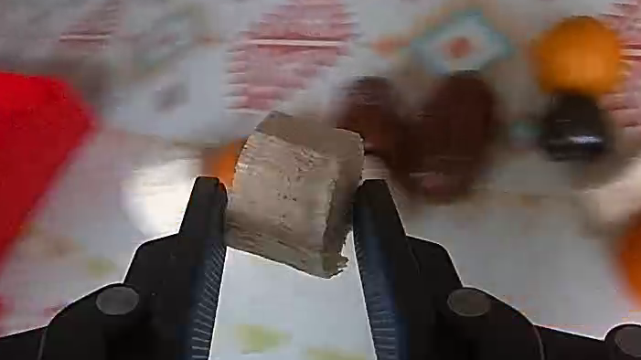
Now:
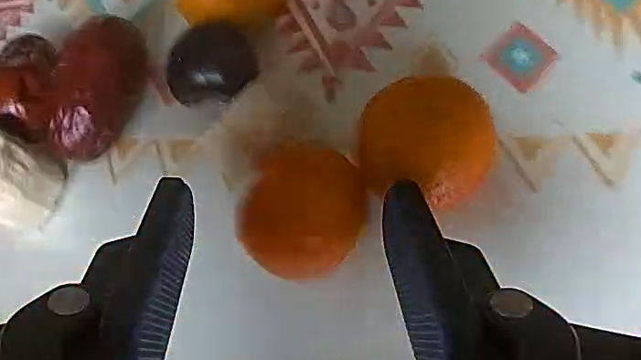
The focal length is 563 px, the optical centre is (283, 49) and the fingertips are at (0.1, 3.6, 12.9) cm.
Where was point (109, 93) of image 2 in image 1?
[485, 144]
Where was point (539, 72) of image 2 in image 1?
out of view
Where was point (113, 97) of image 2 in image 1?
[487, 148]
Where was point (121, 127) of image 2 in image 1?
[474, 176]
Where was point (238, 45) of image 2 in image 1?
[595, 115]
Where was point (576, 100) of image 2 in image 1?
out of view
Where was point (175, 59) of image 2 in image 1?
[553, 121]
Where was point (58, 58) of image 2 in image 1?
[420, 105]
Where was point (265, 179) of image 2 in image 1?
out of view
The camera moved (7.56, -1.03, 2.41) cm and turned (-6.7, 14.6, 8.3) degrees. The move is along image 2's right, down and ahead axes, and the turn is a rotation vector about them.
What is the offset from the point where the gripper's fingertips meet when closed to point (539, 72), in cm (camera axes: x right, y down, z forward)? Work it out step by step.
In image 1: out of view, so can't triangulate
Estimated depth ≈ 14.9 cm
Right of the camera ≈ 7.3 cm
Down from the camera ≈ 0.6 cm
Offset = (right, down, depth) - fingertips = (7.3, 0.6, 14.9) - (0.1, 3.6, 12.9) = (7.2, -3.0, 2.0) cm
Would the fingertips close on that exact spot? no
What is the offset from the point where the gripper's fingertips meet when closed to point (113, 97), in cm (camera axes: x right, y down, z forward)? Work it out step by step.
In image 1: (487, 148)
Lens distortion: too large to triangulate
Estimated depth ≈ 16.7 cm
Right of the camera ≈ -5.2 cm
Down from the camera ≈ 1.5 cm
Offset = (right, down, depth) - fingertips = (-5.2, 1.5, 16.7) - (0.1, 3.6, 12.9) = (-5.3, -2.1, 3.8) cm
Would the fingertips close on that exact spot? no
